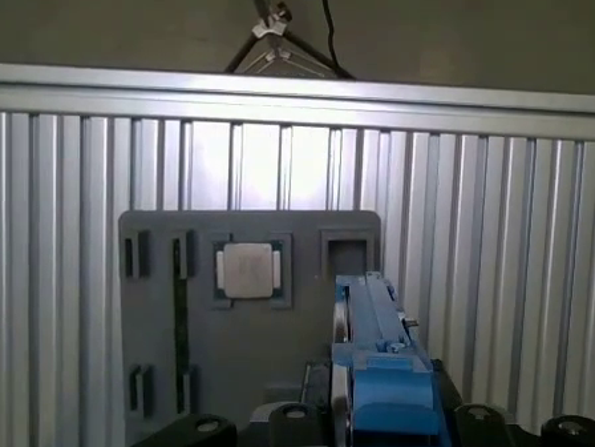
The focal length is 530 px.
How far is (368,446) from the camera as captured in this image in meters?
0.115

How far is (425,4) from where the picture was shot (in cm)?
114.7

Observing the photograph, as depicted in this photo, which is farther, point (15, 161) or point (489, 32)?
point (489, 32)

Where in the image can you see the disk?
[368, 329]

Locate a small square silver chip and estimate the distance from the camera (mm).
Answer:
[249,272], 408 mm

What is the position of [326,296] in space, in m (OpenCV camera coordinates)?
(0.023, 0.058, 0.420)

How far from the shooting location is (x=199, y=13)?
1204mm

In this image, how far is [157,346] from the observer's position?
429mm

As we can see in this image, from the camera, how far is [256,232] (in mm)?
415

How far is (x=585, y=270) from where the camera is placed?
1.368 ft

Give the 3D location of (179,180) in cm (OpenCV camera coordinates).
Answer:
(-9.3, -3.4, 42.5)

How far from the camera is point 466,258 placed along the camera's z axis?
0.419m

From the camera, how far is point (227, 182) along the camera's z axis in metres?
0.423

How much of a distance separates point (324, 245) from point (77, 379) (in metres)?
0.232

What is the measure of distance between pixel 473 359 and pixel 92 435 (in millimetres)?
322

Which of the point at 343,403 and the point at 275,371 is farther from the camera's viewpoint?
the point at 275,371

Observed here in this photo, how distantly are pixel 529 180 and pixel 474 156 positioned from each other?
0.165 ft

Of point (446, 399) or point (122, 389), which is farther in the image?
point (122, 389)

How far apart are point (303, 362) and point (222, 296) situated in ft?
0.278
